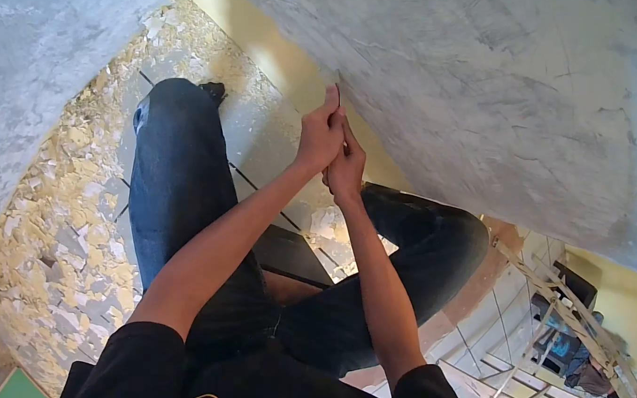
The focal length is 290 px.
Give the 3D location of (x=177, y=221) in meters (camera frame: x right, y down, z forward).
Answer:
(-0.167, 0.029, 0.314)

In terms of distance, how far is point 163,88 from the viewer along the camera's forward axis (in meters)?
0.289

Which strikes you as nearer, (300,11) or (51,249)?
(300,11)

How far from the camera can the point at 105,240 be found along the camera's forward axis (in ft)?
2.464

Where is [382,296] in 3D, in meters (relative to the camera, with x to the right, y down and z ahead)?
(0.098, 0.145, 0.410)

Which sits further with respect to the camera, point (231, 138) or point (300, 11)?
point (231, 138)

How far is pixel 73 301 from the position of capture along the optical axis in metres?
0.745

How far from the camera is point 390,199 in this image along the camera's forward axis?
727 millimetres

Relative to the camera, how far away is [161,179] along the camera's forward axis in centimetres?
29.4

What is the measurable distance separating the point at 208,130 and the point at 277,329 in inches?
12.78

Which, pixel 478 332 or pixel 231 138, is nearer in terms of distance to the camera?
pixel 231 138

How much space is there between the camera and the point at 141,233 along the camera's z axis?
317 millimetres

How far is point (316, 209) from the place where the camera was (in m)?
0.942

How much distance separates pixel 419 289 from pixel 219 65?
0.783m

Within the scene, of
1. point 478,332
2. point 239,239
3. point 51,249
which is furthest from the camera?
point 478,332

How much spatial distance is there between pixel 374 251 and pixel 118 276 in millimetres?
857

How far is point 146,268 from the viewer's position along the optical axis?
33.0cm

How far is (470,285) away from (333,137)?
3.769 feet

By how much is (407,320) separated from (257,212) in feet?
0.918

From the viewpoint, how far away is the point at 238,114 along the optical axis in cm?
81.1

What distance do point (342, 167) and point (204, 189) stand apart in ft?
0.716

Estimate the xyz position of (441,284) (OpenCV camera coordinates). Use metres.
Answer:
(0.220, 0.150, 0.463)

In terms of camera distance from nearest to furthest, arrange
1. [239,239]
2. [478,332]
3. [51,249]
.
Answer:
[239,239], [51,249], [478,332]
